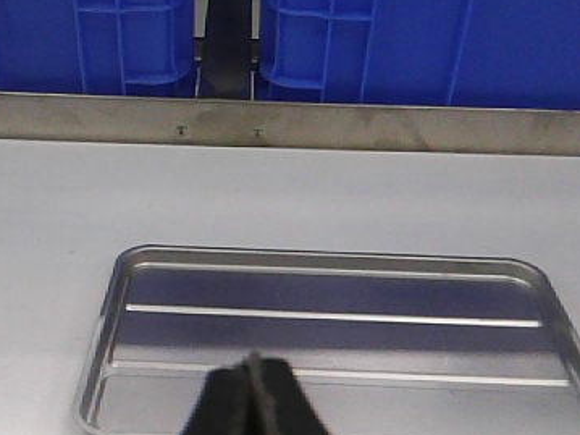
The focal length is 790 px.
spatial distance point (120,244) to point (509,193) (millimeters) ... 266
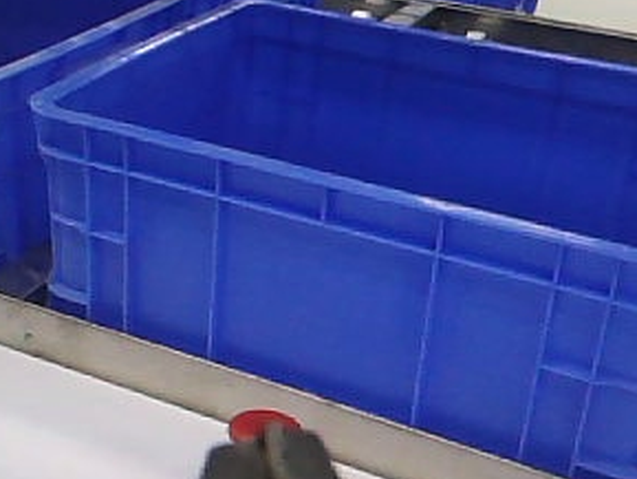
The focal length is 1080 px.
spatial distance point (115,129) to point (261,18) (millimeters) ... 312
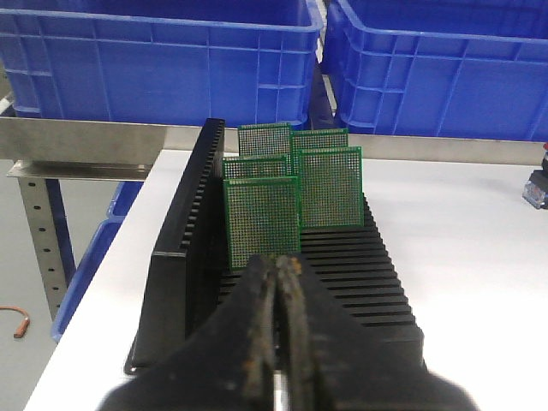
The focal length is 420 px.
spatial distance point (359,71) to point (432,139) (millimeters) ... 152
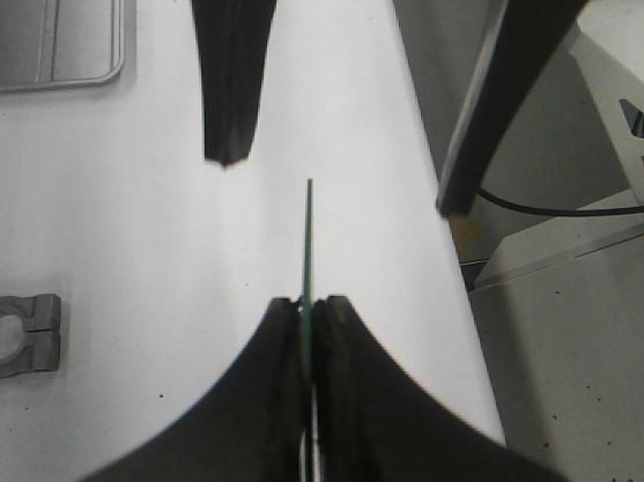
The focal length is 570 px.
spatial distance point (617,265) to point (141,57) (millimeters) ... 525
